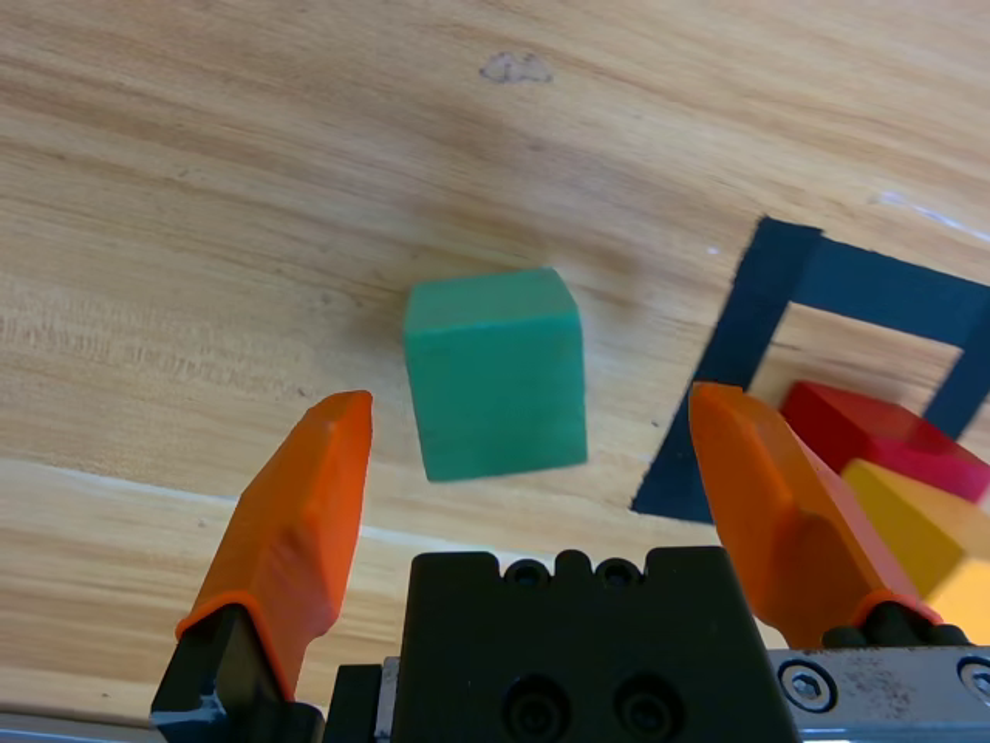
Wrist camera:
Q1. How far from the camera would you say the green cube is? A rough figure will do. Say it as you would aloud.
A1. Fourteen centimetres.

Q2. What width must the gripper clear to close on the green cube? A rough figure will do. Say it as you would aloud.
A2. Four centimetres.

